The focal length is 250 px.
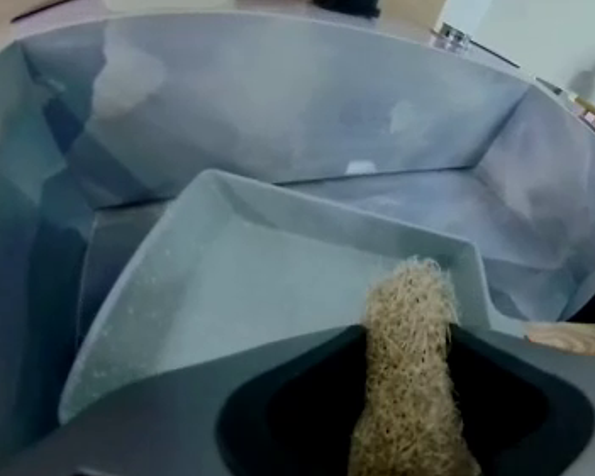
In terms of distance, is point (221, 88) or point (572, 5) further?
point (572, 5)

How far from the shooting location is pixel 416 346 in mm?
82

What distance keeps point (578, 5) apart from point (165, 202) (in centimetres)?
115.1

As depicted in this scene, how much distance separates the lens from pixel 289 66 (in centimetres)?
13.9

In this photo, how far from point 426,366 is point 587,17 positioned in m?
1.185

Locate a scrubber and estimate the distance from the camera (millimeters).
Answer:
(405, 405), 79 millimeters

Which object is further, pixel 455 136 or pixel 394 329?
pixel 455 136

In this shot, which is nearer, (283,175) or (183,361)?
(183,361)

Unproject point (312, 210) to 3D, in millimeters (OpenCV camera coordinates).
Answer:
(10, -18, 176)

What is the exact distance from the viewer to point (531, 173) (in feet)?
0.623

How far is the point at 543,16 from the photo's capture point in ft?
1.086

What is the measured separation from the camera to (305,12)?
0.127 metres

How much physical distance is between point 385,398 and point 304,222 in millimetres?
126

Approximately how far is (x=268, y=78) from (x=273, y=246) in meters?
0.110

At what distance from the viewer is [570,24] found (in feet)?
1.062

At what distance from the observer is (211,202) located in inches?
7.26

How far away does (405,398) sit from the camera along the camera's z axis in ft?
0.260

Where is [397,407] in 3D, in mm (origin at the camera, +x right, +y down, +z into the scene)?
(31, 63, 80)
